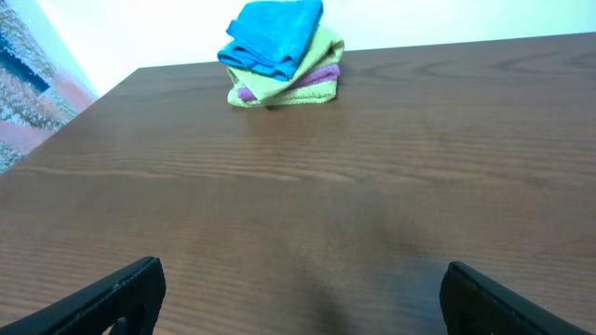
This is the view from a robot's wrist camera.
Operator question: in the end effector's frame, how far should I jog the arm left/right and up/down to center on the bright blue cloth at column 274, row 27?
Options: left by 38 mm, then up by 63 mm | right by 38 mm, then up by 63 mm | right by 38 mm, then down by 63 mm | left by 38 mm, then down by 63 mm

left by 38 mm, then up by 63 mm

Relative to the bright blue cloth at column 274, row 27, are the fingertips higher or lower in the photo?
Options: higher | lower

lower

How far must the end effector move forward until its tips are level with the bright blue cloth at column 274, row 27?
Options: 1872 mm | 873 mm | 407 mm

407 mm

